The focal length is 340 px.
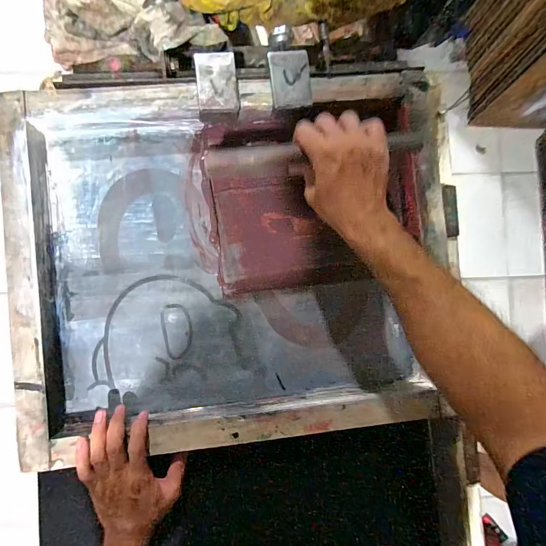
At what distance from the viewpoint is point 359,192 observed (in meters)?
0.363

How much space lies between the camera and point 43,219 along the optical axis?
1.431 ft

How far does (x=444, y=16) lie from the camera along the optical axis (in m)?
1.352

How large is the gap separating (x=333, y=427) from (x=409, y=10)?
162.4 cm

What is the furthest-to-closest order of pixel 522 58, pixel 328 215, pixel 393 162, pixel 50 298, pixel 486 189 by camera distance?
pixel 486 189
pixel 522 58
pixel 393 162
pixel 50 298
pixel 328 215

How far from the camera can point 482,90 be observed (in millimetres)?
1309

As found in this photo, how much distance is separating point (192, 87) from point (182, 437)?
1.520 ft

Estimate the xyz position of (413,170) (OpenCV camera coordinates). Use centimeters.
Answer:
(18.9, -13.9, 49.3)

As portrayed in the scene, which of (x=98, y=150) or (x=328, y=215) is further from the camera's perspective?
(x=98, y=150)

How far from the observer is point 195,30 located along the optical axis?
453 millimetres

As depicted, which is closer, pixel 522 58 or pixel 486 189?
pixel 522 58

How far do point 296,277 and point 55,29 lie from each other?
48.9 cm

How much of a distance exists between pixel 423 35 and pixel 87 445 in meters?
1.740

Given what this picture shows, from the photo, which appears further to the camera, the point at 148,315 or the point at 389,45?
the point at 389,45

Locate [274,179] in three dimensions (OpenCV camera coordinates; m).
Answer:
(-0.002, -0.133, 0.496)

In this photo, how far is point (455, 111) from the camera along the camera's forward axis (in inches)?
54.56

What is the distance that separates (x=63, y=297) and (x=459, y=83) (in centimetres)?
158.0

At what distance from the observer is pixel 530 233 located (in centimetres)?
141.1

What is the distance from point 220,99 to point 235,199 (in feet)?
0.419

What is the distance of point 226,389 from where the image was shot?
1.525ft

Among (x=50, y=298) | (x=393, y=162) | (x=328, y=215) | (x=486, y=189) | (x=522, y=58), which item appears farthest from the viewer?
(x=486, y=189)

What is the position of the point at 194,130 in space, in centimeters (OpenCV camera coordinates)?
(-11.6, -20.4, 48.9)

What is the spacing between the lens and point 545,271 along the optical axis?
4.516ft
